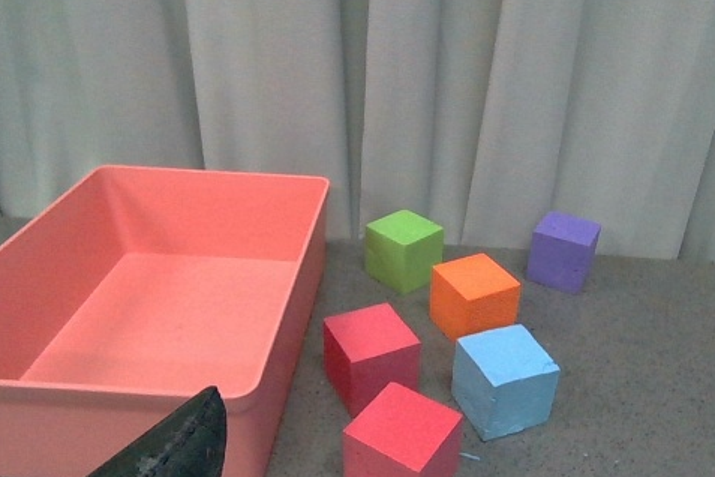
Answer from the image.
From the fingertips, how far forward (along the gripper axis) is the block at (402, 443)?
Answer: 8.2 inches.
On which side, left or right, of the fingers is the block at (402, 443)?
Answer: Left.
